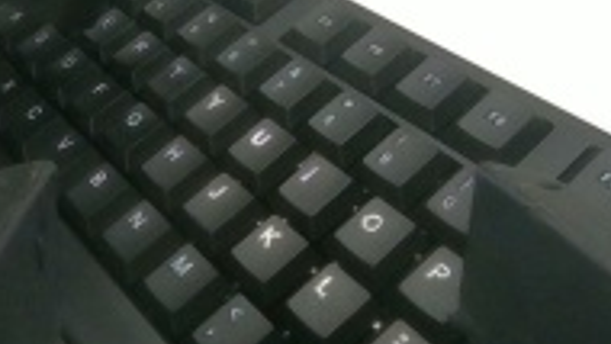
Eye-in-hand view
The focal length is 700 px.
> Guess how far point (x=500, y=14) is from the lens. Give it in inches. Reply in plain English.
Along the camera's viewing axis, point (x=500, y=14) is 8.9 inches out.
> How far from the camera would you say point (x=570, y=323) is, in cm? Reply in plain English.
In this image, the depth of point (x=570, y=323) is roughly 8.1 centimetres.
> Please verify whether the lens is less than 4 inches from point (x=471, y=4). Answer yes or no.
No
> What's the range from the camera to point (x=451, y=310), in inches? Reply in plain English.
Measured from the camera, point (x=451, y=310) is 5.8 inches away.
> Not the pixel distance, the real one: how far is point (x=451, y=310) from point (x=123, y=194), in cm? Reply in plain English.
The 3D distance between point (x=451, y=310) and point (x=123, y=194) comes to 8.4 centimetres.
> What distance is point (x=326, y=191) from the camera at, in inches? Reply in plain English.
The camera sees point (x=326, y=191) at a depth of 6.6 inches.
